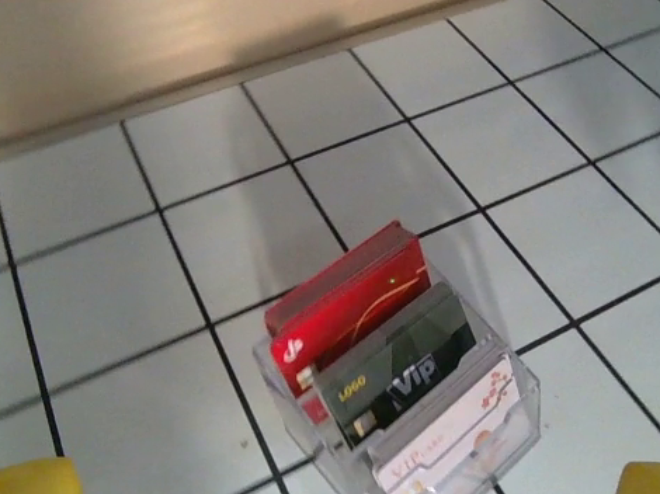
Q: What's the as-the-crow-flies distance from the dark grey card at pixel 406,361 to the red card at pixel 341,303? Spell it out.
A: Four centimetres.
Q: Which is farther away in this picture, the point at 231,316 or the red card at pixel 341,303?
A: The point at 231,316.
Q: Between the white card at pixel 448,431 and the point at 231,316, what's the distance? Spell it out.
A: Fifteen centimetres.
Q: please estimate depth for the point at 625,437
Spell it out.
A: Twenty-nine centimetres.
Q: Tell me if the dark grey card at pixel 406,361 is nearer to the camera than 60 centimetres. Reply YES or NO.
A: YES.
Q: Find the depth of the point at 18,128. Spell it out.
A: Forty-four centimetres.
